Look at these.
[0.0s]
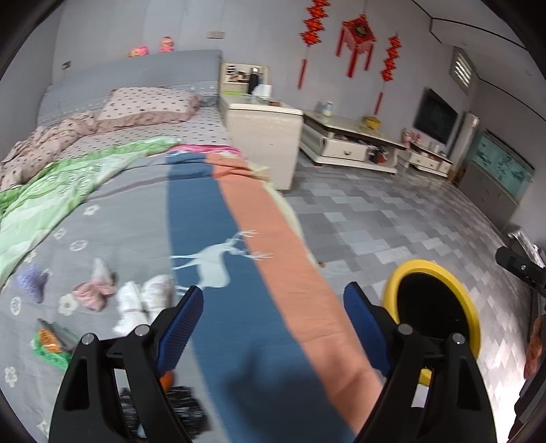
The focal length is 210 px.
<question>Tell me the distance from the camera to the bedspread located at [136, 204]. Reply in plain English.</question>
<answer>It's roughly 41.2 cm from the lens.</answer>
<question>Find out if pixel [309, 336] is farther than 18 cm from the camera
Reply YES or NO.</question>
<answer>YES.</answer>
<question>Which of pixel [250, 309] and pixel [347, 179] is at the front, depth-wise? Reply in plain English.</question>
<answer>pixel [250, 309]</answer>
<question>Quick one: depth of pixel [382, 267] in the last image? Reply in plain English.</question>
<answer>Roughly 110.8 cm.</answer>
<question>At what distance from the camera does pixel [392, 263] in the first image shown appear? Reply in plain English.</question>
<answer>Looks like 115.0 cm.</answer>
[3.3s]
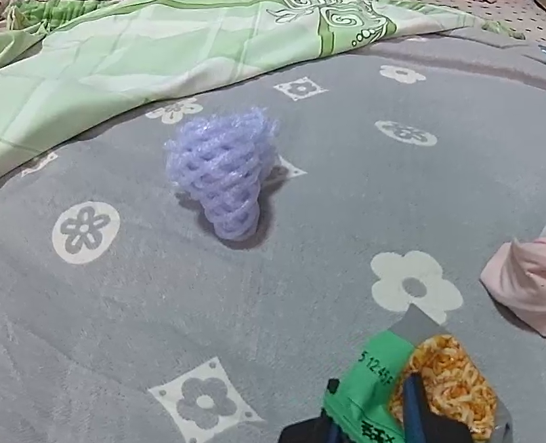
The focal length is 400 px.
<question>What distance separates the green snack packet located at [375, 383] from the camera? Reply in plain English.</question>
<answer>The camera is 10.5 cm from the green snack packet located at [375, 383].</answer>
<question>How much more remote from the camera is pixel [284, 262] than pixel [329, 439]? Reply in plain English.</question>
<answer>By about 11.6 cm.</answer>
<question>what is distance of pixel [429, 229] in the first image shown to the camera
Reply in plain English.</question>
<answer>156.6 cm, roughly.</answer>
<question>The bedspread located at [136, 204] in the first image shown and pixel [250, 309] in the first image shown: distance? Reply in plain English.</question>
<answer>I get 36.0 cm.</answer>
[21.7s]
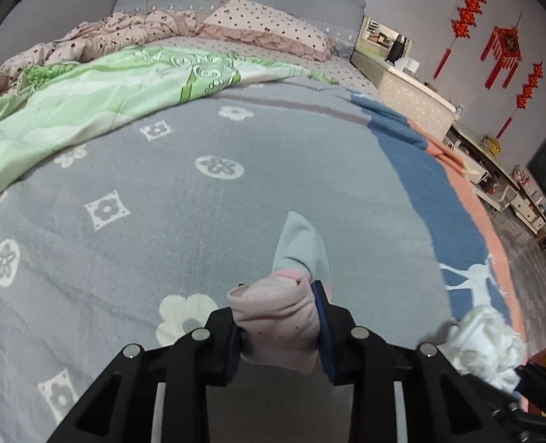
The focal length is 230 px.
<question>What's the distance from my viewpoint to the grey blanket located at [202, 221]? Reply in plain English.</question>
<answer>Estimated at 17.0 cm.</answer>
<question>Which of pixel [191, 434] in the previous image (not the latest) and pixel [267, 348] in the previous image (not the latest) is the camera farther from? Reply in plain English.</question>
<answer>The more distant is pixel [267, 348] in the previous image (not the latest).</answer>
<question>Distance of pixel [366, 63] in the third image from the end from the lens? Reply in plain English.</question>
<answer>Depth: 181.2 cm.</answer>
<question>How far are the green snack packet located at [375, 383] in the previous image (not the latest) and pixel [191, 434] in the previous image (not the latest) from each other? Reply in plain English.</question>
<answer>roughly 7.8 cm</answer>
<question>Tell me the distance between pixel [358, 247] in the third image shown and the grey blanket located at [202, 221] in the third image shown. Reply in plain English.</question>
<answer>approx 12.7 cm</answer>
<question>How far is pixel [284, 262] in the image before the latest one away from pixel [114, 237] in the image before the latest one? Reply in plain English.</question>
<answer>My estimate is 9.7 cm.</answer>
